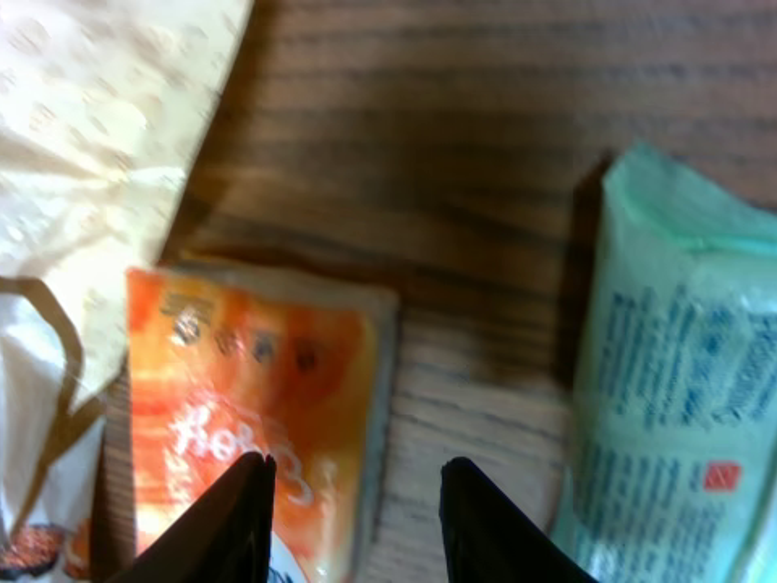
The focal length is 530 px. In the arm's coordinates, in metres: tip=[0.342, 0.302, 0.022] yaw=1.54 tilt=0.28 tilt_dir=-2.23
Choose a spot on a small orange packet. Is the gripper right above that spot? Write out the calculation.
Small orange packet: pixel (263, 342)
Where the gripper would land: (368, 461)
Offset right in the image ≈ -0.019 m
Offset up in the image ≈ 0.024 m
Image right, in the arm's axes = (cos(yaw), sin(yaw)) = (cos(1.54), sin(1.54)) = (0.031, 1.000)
Image up, in the arm's axes = (-sin(yaw), cos(yaw)) = (-1.000, 0.031)
Move = offset right × image right + offset up × image up = -0.019 × (0.031, 1.000) + 0.024 × (-1.000, 0.031) = (-0.025, -0.018) m
New position = tip + move = (0.342, 0.302) + (-0.025, -0.018) = (0.317, 0.284) m
Length of the move = √((-0.025)² + (-0.018)²) = 0.031 m
Lined up (within 0.02 m)? 0.031 ≥ 0.02, so no
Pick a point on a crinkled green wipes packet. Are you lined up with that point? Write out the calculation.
Crinkled green wipes packet: pixel (724, 488)
Where the gripper would land: (368, 461)
Offset right in the image ≈ 0.060 m
Offset up in the image ≈ 0.006 m (as if seen from straight overhead; perspective puts the point's pixel below the landing spot)
Image right, in the arm's axes = (cos(yaw), sin(yaw)) = (cos(1.54), sin(1.54)) = (0.031, 1.000)
Image up, in the arm's axes = (-sin(yaw), cos(yaw)) = (-1.000, 0.031)
Move = offset right × image right + offset up × image up = 0.060 × (0.031, 1.000) + 0.006 × (-1.000, 0.031) = (-0.004, 0.060) m
New position = tip + move = (0.342, 0.302) + (-0.004, 0.060) = (0.338, 0.362) m
Length of the move = √((-0.004)² + 0.060²) = 0.060 m
Lined up (within 0.02 m)? 0.060 ≥ 0.02, so no
